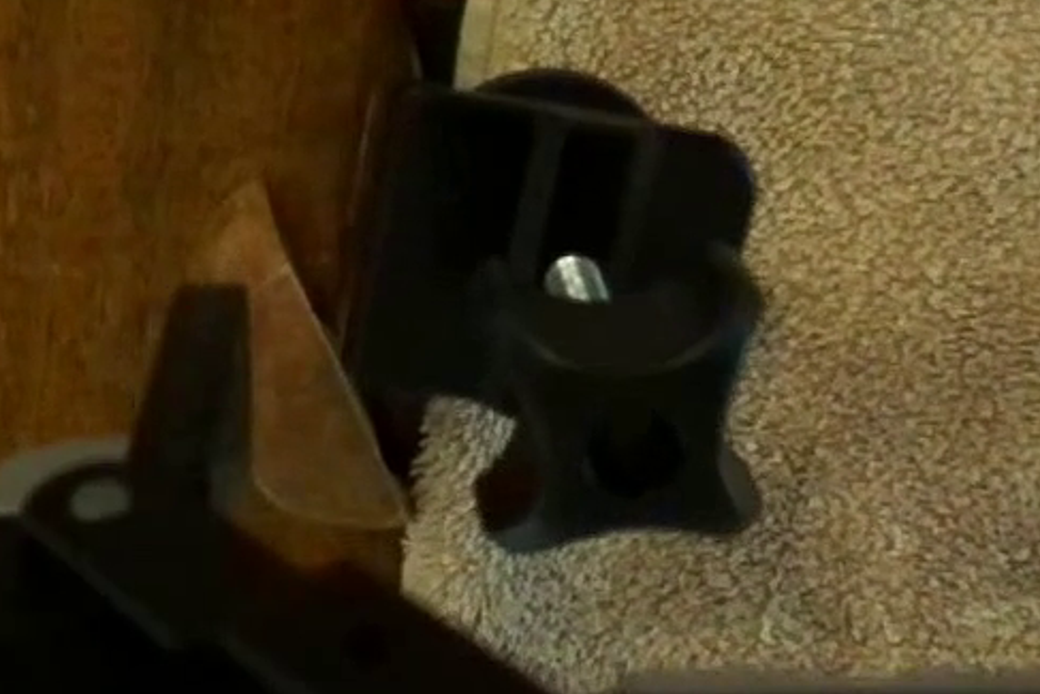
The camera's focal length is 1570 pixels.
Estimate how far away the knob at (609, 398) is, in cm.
22.9
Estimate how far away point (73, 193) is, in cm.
28.6
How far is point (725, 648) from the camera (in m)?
0.32
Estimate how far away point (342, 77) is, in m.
0.28
